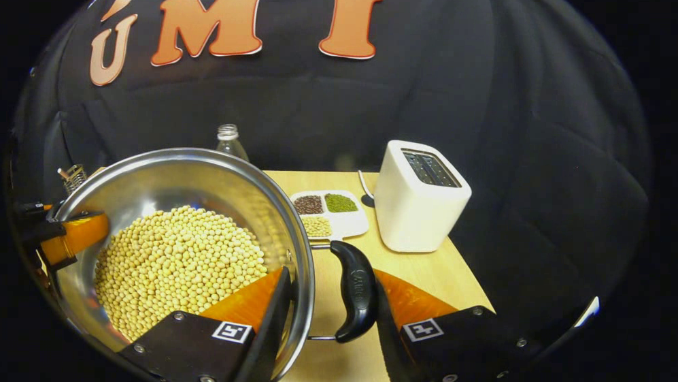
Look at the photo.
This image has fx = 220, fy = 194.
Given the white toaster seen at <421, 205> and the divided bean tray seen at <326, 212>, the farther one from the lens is the divided bean tray.
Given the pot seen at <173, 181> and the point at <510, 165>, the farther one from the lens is the point at <510, 165>.
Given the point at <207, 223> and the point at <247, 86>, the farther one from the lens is the point at <247, 86>.
